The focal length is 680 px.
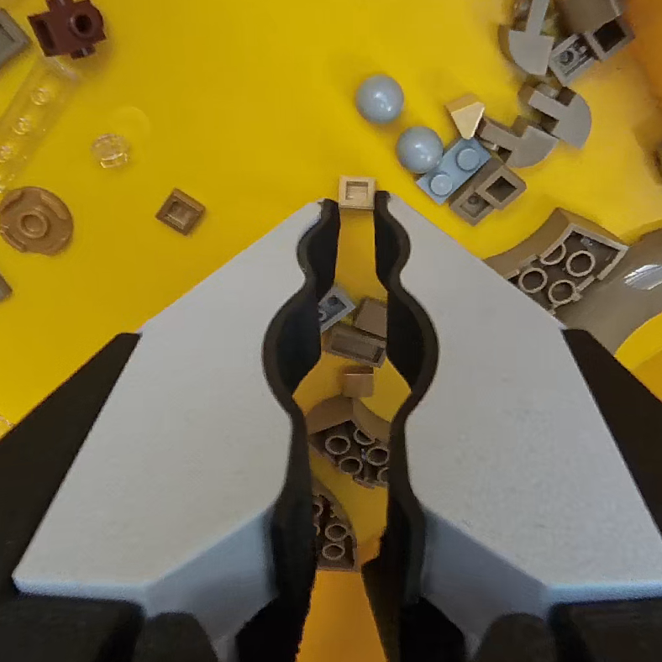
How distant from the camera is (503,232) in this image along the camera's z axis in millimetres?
158

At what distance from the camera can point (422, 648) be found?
17.3 centimetres

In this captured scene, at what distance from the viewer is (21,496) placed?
0.08 m

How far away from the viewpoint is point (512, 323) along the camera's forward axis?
0.10m

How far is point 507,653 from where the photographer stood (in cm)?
6.1

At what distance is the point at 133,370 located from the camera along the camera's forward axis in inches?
3.61

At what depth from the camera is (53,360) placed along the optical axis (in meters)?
0.18

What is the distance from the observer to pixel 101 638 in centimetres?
6.5

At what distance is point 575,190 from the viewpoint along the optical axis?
0.15m
